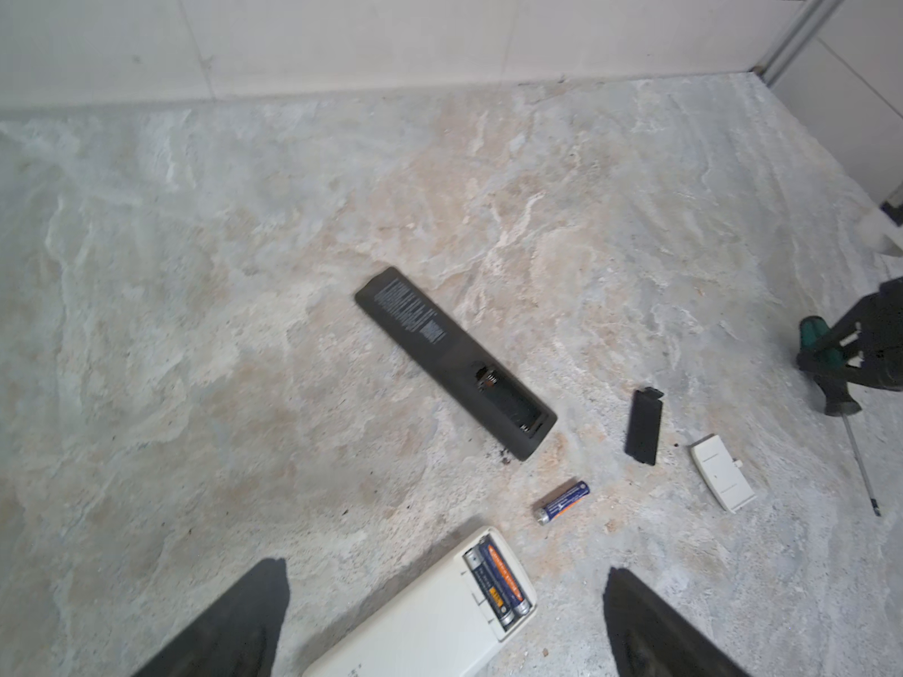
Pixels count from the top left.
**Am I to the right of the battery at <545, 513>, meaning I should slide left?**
Nope

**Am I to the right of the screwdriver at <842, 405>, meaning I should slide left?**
Nope

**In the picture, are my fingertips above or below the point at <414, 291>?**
Below

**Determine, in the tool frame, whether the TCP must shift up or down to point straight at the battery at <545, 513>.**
Down

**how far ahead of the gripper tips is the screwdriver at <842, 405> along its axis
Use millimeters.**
206 mm

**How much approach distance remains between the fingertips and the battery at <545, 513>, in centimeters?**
12.3 cm

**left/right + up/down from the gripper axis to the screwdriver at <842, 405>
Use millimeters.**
341 mm right, then 88 mm down

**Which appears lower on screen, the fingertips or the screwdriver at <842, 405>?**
The fingertips

